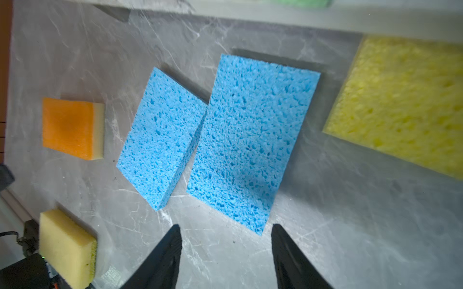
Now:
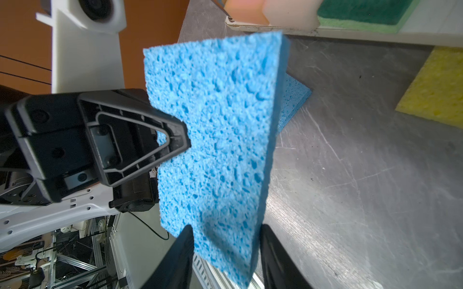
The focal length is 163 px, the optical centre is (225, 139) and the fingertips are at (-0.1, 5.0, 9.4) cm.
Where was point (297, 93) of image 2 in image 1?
[192, 114]
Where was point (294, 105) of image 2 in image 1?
[191, 133]
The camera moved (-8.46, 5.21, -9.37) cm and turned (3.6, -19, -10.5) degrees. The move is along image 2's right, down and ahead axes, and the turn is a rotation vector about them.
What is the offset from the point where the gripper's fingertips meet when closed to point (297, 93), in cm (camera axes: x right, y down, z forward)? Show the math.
Same point in image 1: (192, 114)
Lens distortion: small
With the camera's turn undone = (192, 114) rotated by (-3.6, 19, 10.5) degrees = (250, 124)
Parallax in x = 250 - 297 = -47 px
Pixels from centre = 250 - 225 = 25 px
Depth = (focal length * move right - pixels from centre * move ahead) / parallax = (163 * (-8.46) - 25 * (-9.37)) / (-47) = (-1378.98 - (-234.25)) / (-47) = -1144.73 / (-47) = 24.4 cm
Right of the camera ~ 10.8 cm
Down from the camera ~ -6.5 cm
From the fingertips = (right, down, depth) - fingertips = (10.8, -6.5, 24.4) - (-0.1, 5.0, 9.4) = (10.9, -11.5, 15.0) cm
Between the fingers? no
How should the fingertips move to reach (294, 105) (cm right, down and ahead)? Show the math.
Same point in image 1: (191, 133)
Lens distortion: small
With the camera's turn undone = (191, 133) rotated by (-3.6, 19, 10.5) degrees = (246, 142)
Parallax in x = 246 - 294 = -48 px
Pixels from centre = 246 - 225 = 21 px
Depth = (focal length * move right - pixels from centre * move ahead) / parallax = (163 * (-8.46) - 21 * (-9.37)) / (-48) = (-1378.98 - (-196.77)) / (-48) = -1182.21 / (-48) = 24.6 cm
Right of the camera ~ 10.3 cm
Down from the camera ~ -4.9 cm
From the fingertips = (right, down, depth) - fingertips = (10.3, -4.9, 24.6) - (-0.1, 5.0, 9.4) = (10.4, -9.9, 15.2) cm
Between the fingers? no
